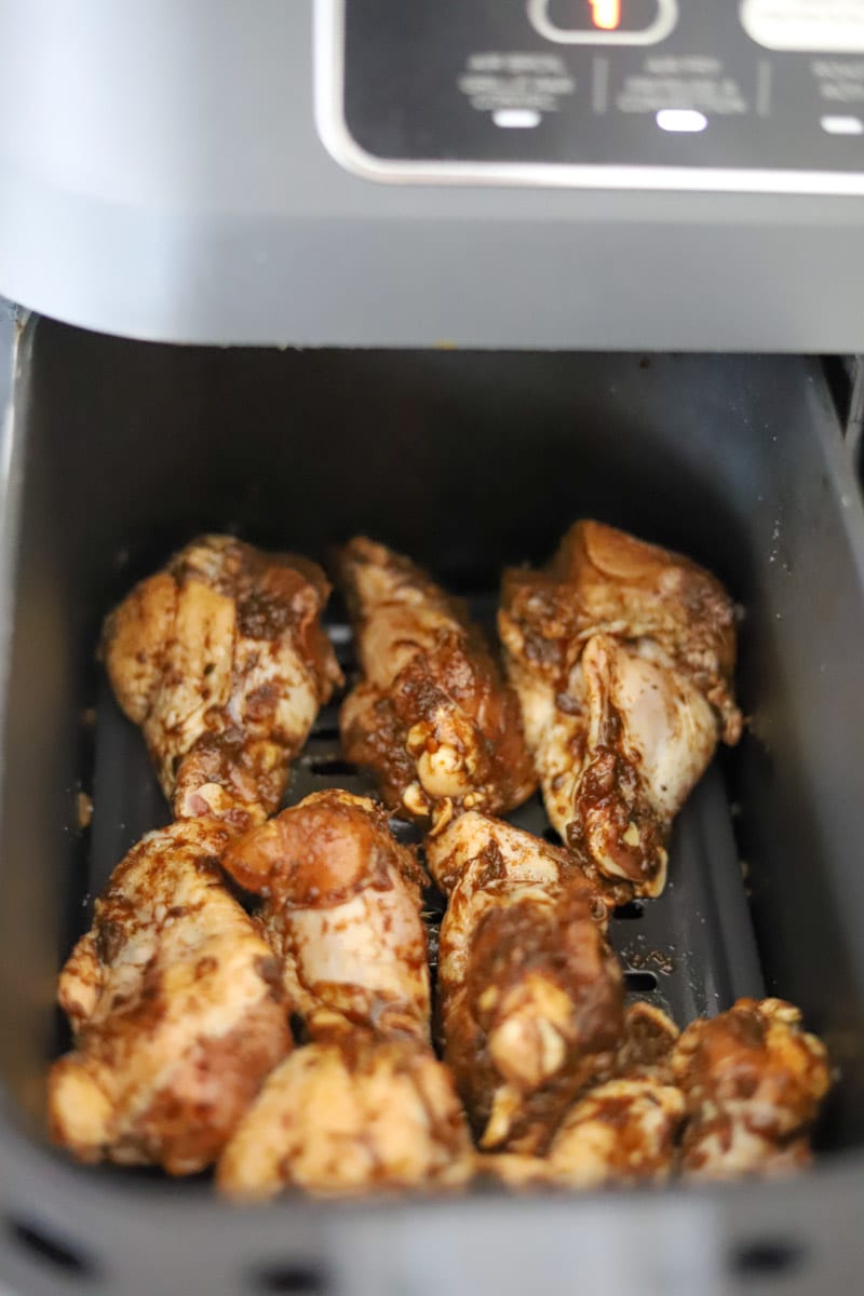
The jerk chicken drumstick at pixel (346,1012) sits 18.2 in from the camera.
